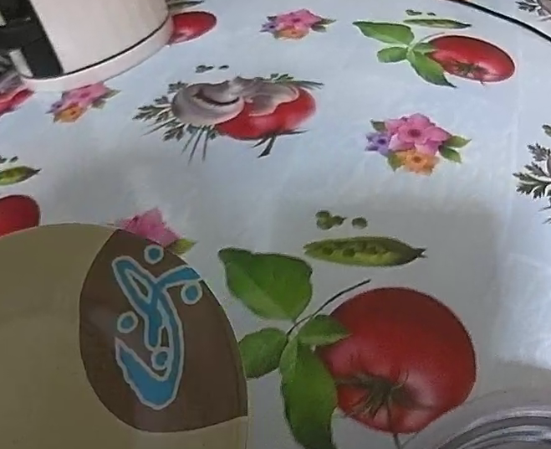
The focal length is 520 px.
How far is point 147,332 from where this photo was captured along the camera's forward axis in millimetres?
140

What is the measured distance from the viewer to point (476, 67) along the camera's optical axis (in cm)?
34.2

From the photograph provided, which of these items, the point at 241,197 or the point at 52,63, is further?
the point at 52,63

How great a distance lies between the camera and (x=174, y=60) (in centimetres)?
39.1

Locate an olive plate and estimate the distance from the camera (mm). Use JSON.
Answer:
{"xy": [7, 407], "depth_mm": 136}

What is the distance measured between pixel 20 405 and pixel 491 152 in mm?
270

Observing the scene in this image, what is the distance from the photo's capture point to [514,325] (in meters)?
0.208

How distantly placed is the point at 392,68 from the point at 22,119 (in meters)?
0.282

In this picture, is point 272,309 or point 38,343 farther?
point 272,309

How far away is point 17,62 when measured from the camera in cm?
38.4

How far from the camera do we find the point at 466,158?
0.279 metres

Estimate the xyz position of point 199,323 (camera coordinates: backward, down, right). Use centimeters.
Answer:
(-13.6, 2.7, -2.0)

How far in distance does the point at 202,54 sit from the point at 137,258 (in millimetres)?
282

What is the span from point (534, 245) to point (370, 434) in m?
0.128

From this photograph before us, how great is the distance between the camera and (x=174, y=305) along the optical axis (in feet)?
0.463

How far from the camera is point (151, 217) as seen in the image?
274mm

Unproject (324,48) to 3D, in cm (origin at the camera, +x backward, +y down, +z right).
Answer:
(-37.4, -13.3, 4.1)

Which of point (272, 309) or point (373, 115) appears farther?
point (373, 115)
